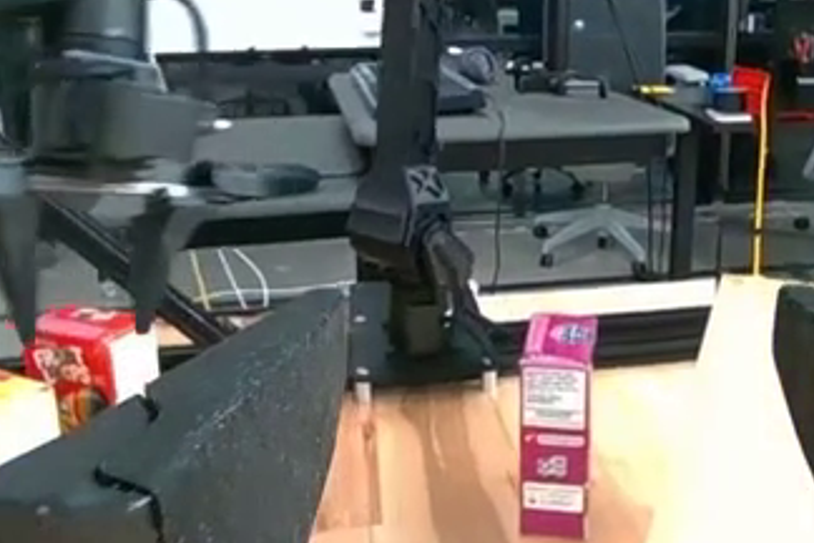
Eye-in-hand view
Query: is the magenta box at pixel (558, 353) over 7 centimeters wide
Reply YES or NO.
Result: NO.
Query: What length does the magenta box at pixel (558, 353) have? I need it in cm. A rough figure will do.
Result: Approx. 14 centimeters.
